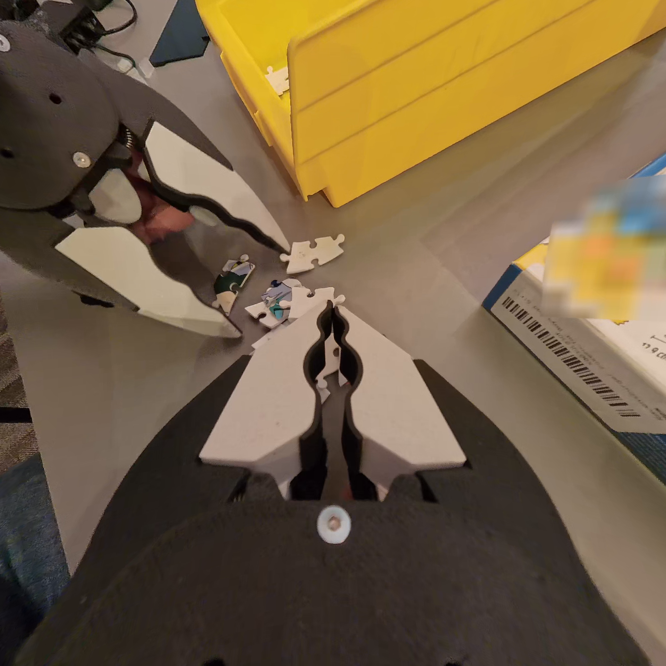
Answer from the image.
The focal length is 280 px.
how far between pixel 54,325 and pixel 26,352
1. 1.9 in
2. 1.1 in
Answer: 2.
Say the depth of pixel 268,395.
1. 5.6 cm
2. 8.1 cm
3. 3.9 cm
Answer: 2.
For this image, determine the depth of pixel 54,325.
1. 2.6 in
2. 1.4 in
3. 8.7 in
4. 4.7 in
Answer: 3.
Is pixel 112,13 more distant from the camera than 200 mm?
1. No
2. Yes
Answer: 2.
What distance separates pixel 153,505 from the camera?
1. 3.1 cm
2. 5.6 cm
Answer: 2.
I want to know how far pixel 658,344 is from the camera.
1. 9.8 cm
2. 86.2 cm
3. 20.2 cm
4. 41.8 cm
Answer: 1.
